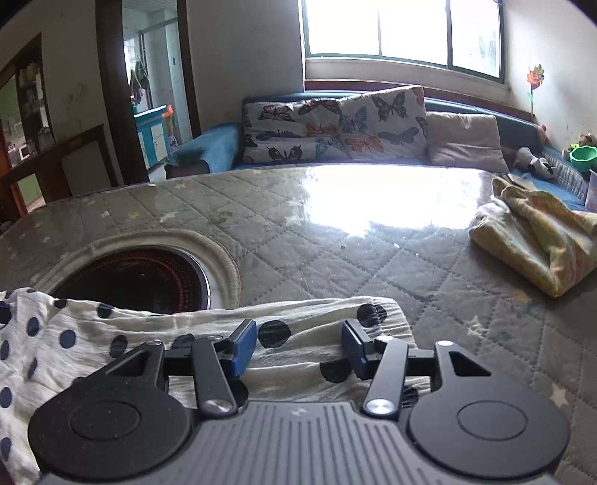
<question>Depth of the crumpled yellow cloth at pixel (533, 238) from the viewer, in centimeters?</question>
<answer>Approximately 23cm.</answer>
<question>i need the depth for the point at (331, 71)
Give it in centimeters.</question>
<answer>Estimated at 189cm.</answer>
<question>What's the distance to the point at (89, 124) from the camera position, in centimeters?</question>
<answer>166cm, roughly.</answer>
